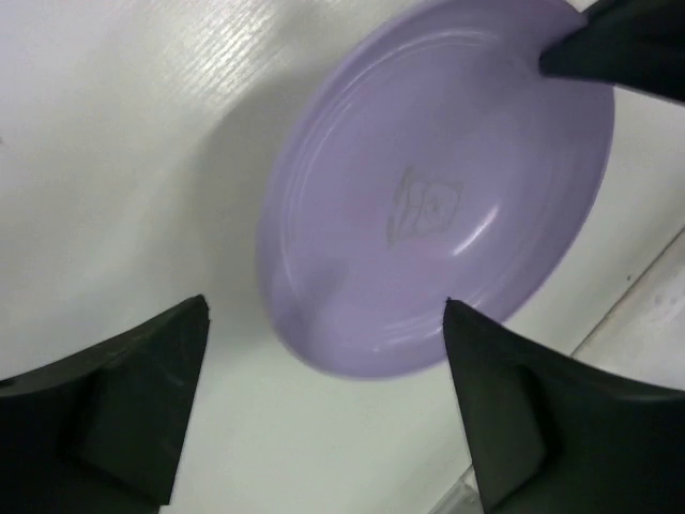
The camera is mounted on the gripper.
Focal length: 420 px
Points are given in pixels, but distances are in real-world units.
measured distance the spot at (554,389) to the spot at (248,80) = 22 centimeters.
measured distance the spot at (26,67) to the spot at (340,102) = 15 centimeters.
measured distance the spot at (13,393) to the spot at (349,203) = 15 centimeters.
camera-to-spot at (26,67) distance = 20 centimeters.
